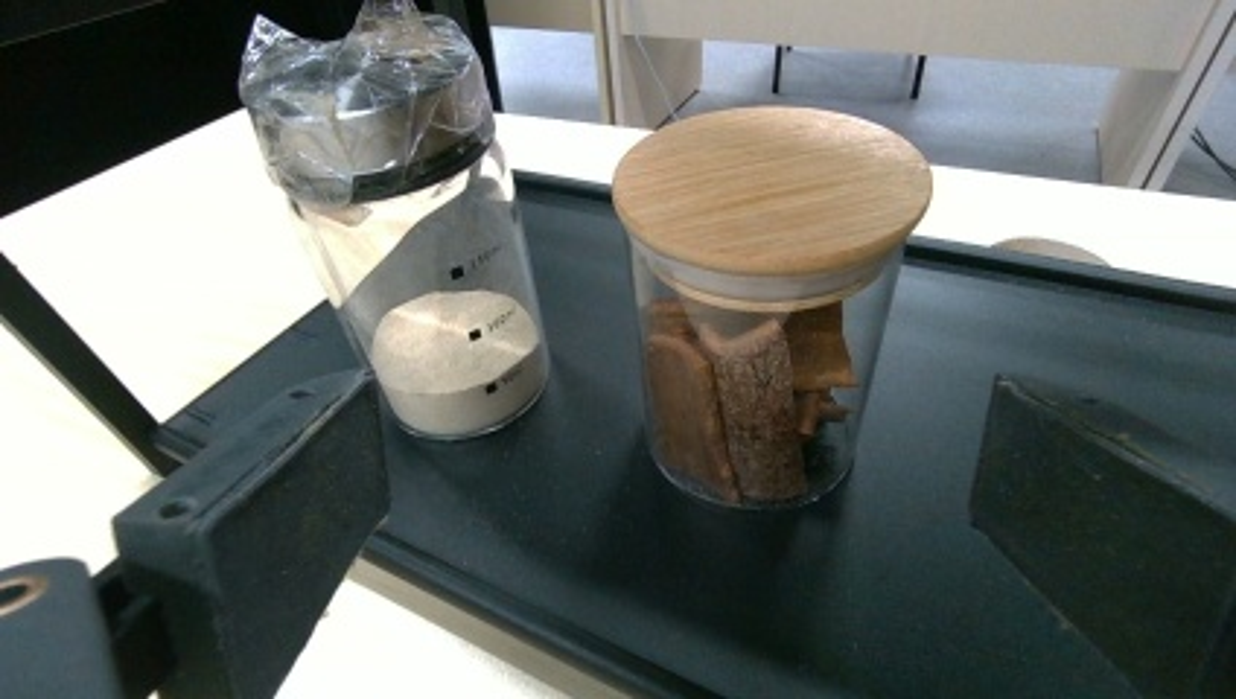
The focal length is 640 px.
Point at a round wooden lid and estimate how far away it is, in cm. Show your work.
Location: (765, 190)
Opposite edges: (613, 192), (928, 192)
Size in the image = 928 − 613 = 315 px
Real size ≈ 6.4 cm
Depth = focal length × real size ÷ size in the image = 640 × 6.4 ÷ 315 = 13.0 cm
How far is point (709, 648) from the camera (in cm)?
15.1
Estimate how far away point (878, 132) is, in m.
0.147
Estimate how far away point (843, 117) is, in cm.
15.5
